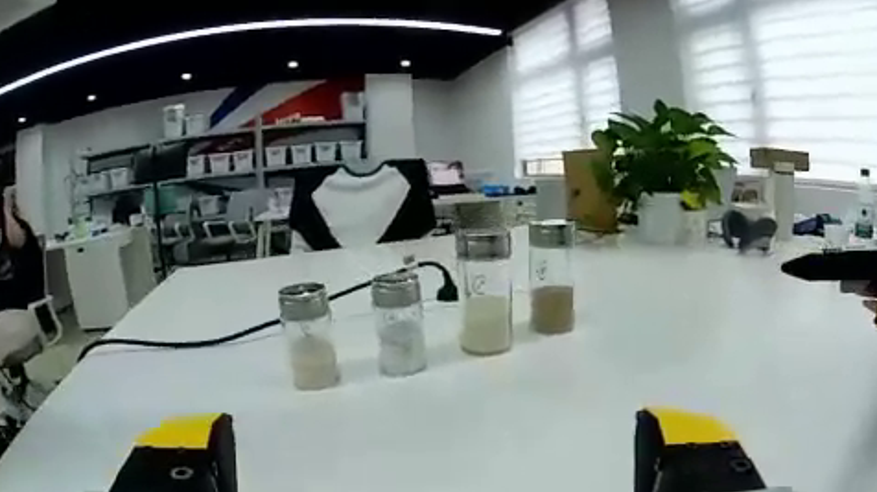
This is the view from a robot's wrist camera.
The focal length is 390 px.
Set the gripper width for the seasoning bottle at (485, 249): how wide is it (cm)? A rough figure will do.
I'd put it at 5 cm.

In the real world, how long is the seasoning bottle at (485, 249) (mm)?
I'd put the seasoning bottle at (485, 249) at 122 mm.

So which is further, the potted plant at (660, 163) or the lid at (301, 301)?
It's the potted plant.

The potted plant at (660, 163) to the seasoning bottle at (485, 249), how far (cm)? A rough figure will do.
Straight line: 70 cm.

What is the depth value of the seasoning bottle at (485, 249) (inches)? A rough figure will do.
Its depth is about 14 in.

